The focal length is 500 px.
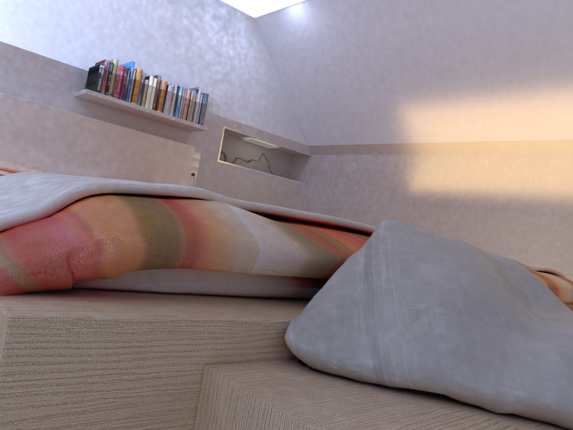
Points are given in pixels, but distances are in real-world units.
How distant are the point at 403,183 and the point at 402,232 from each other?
3.09 metres

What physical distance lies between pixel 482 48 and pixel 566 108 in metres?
0.60

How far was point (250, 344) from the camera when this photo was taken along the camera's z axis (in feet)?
2.02

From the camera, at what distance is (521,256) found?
317cm

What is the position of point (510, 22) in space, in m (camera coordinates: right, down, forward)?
(1.27, -1.10, 2.83)

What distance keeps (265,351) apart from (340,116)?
12.3 feet

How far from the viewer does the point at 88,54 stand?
11.0ft

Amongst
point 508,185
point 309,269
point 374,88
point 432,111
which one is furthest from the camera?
point 374,88

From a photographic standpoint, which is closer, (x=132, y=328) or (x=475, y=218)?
(x=132, y=328)

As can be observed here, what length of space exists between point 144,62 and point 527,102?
2.62 m

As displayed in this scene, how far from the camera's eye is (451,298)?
652 mm

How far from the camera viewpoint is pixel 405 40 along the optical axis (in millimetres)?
3351

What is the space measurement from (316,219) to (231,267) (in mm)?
345

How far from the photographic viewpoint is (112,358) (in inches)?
19.7

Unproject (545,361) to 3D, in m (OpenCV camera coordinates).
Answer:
(0.30, 0.17, 0.58)

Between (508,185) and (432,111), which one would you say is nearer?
(508,185)

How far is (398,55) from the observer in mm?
3459

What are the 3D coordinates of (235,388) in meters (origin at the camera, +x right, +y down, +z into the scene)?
(-0.05, 0.18, 0.53)

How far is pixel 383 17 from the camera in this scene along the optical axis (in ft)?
11.0

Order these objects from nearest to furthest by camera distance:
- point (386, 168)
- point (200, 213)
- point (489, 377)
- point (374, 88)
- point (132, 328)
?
point (132, 328)
point (489, 377)
point (200, 213)
point (374, 88)
point (386, 168)

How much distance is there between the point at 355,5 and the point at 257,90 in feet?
3.86

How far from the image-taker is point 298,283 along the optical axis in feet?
2.73

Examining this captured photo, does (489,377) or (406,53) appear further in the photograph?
(406,53)
